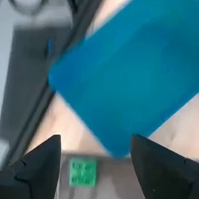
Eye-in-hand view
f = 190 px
Q: Can I get the width of the green brick seen at (82, 172) (mm)? Format: JSON
A: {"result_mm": 33}
Q: Give me the range from the camera to the green brick seen at (82, 172). (in mm) Format: JSON
A: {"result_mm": 229}
